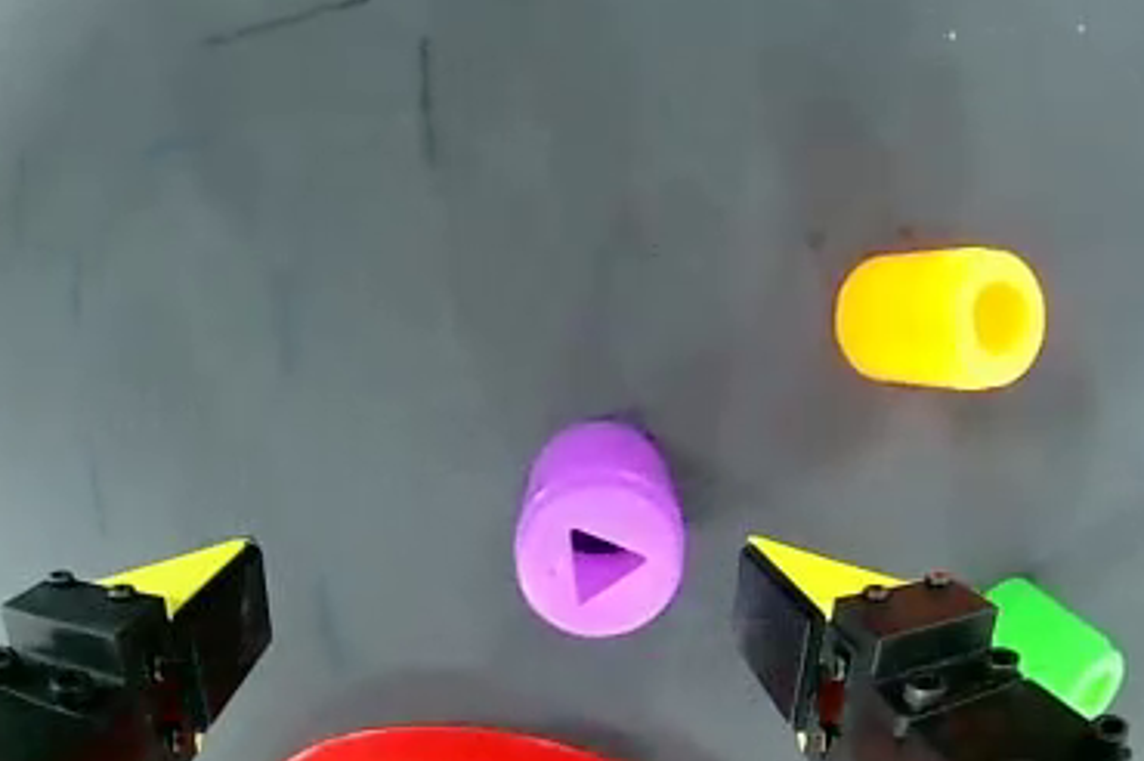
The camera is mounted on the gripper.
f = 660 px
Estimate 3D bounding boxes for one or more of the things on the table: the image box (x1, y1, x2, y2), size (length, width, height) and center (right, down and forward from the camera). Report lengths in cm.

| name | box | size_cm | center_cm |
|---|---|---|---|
| yellow cylinder | [835, 247, 1045, 390] | [3.0, 2.8, 5.2] | [7.9, -1.2, 12.9] |
| purple cylinder | [516, 421, 686, 637] | [3.4, 2.9, 5.2] | [0.6, 2.7, 13.7] |

